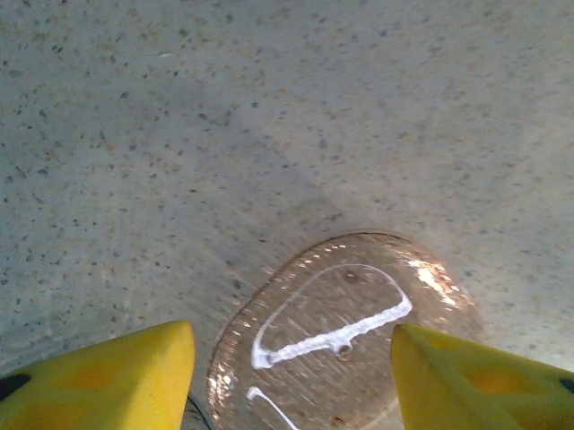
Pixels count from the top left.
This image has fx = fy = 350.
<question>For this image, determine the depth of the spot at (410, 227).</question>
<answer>Estimated at 0.194 m.</answer>
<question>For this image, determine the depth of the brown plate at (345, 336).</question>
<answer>Estimated at 0.199 m.</answer>
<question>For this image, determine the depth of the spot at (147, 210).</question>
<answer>Estimated at 0.169 m.</answer>
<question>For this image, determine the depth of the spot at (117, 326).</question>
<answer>Estimated at 0.176 m.</answer>
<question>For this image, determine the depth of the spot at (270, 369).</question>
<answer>Estimated at 0.195 m.</answer>
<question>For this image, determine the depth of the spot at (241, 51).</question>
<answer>Estimated at 0.163 m.</answer>
